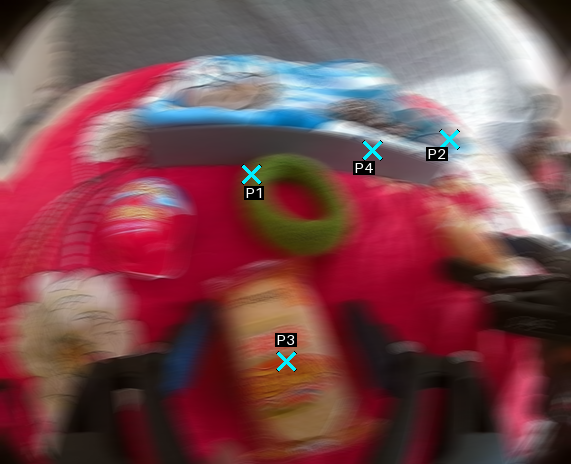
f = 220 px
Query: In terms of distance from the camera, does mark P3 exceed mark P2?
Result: No.
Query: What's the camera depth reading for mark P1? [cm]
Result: 14.1
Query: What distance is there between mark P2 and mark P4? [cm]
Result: 11.0
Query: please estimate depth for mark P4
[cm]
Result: 16.3
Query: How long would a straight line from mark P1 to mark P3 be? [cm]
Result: 11.4
